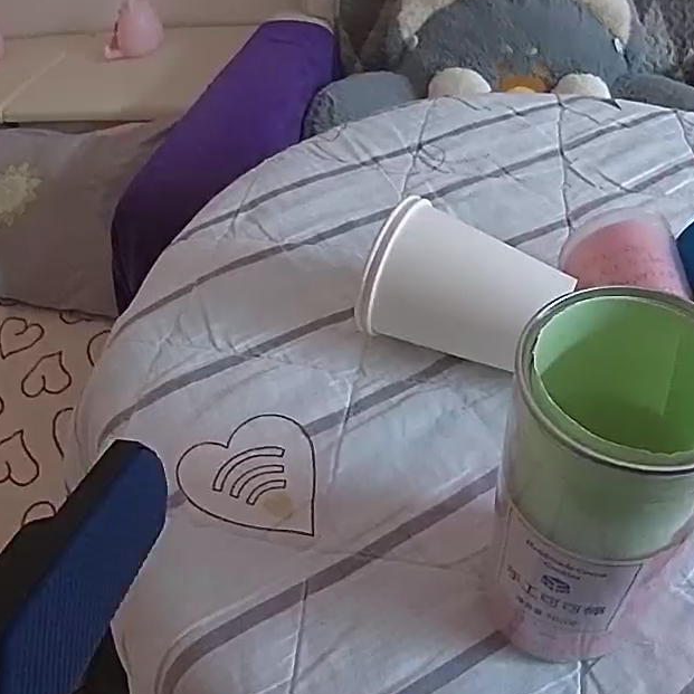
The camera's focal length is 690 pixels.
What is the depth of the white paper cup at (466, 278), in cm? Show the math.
Real size ≈ 6.1 cm
Edge pixels: (430, 347), (490, 236)
Size in the image = √((490 - 430)² + (347 - 236)²) = 126 px
Distance from the camera = focal length · real size / size in the image = 690 · 6.1 / 126 = 33.4 cm
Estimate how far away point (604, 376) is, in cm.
20.8
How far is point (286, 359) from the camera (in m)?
0.345
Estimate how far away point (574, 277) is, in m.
0.349
